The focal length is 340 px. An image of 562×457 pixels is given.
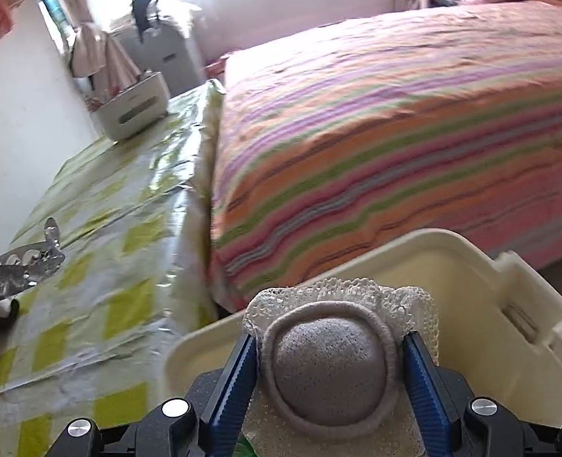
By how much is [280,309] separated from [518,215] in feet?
1.543

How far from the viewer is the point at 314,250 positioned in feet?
1.270

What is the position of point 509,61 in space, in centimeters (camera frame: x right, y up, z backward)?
(38.1, 30.8, -44.1)

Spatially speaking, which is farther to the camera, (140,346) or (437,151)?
(437,151)

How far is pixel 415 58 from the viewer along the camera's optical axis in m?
0.532

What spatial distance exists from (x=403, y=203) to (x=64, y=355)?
40.0 centimetres

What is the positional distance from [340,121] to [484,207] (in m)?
0.232

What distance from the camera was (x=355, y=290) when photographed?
0.114 metres

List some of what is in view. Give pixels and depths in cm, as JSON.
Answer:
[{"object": "cream plastic bin", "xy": [535, 341], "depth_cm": 13.6}]

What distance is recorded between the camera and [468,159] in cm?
37.5

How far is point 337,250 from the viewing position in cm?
39.3

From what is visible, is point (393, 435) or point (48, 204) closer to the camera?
point (393, 435)

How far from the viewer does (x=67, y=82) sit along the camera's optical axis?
139.7 cm

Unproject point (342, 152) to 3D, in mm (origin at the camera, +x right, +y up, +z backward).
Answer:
(66, 84, -362)

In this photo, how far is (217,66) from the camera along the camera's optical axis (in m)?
2.219

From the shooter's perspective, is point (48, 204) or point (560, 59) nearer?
point (560, 59)

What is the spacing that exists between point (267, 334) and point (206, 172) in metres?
0.413

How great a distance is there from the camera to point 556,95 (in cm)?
34.8
